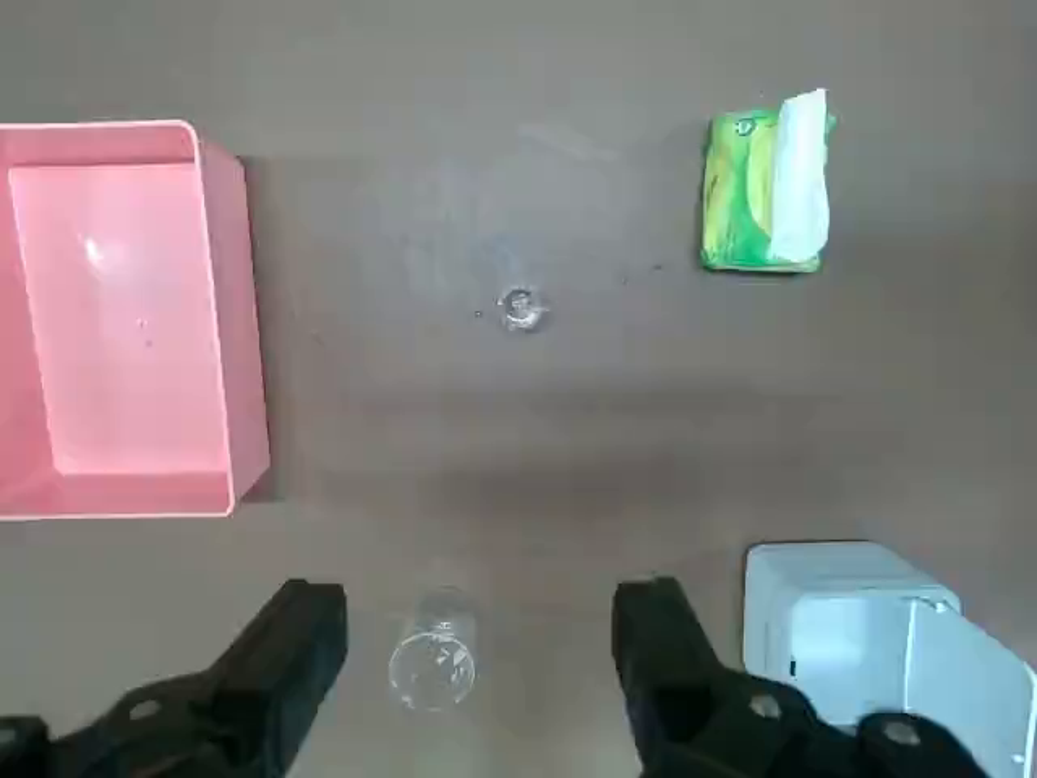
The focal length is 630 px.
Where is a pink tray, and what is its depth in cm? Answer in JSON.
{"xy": [135, 412], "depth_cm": 61.9}
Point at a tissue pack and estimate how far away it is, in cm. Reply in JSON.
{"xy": [765, 195], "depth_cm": 51.3}
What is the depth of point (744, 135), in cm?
50.8
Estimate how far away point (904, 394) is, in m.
0.610
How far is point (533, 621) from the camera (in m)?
0.656
